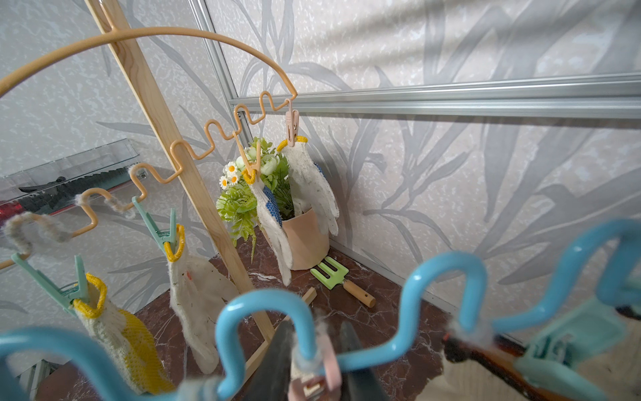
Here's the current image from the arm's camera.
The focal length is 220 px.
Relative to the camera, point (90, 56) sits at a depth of 50.5 centimetres.
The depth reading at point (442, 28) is 28.0 centimetres.
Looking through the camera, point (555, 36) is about 22.2 centimetres away.
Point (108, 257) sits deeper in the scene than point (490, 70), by 35.3 centimetres.
